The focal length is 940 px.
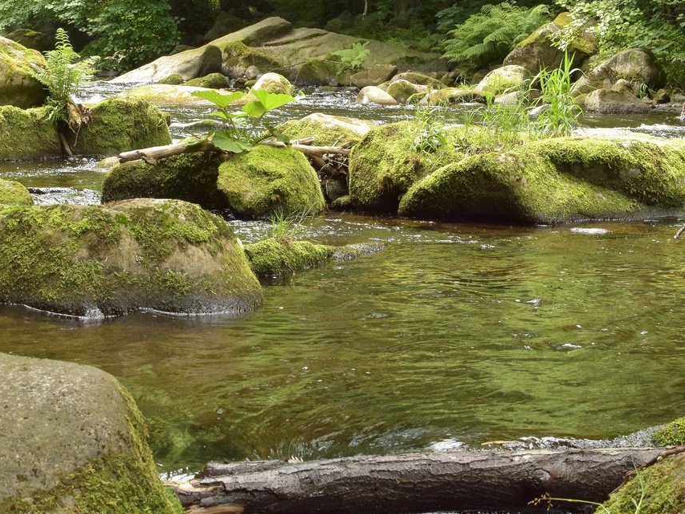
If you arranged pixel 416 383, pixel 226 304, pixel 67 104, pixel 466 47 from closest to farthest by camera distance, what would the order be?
1. pixel 416 383
2. pixel 226 304
3. pixel 67 104
4. pixel 466 47

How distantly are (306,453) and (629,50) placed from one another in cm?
1803

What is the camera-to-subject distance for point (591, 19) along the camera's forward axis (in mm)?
17864

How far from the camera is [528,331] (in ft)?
17.0

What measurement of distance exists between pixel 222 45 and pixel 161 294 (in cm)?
2202

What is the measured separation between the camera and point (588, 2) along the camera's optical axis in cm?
1756

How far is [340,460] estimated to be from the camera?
2795mm

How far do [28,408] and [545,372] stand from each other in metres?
2.74

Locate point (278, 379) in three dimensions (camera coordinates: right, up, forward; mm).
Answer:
(-299, -569, 4390)

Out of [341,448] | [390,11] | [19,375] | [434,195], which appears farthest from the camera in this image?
[390,11]

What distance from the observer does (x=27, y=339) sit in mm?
4902

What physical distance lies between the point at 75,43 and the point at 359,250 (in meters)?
28.3

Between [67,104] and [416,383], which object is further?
[67,104]

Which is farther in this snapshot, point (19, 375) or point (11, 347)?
point (11, 347)

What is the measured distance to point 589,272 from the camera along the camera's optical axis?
6.61 m

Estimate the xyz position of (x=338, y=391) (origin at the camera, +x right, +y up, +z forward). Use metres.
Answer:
(-0.02, -0.60, 4.23)

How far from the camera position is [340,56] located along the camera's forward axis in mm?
24580

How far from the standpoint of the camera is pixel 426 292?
6.06m

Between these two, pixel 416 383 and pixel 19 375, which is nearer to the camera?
pixel 19 375

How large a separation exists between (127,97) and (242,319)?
27.6ft

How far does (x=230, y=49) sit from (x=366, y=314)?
2145cm

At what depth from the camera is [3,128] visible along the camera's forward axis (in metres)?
12.0

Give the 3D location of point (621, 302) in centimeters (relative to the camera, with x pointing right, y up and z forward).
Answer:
(172, -28, 581)
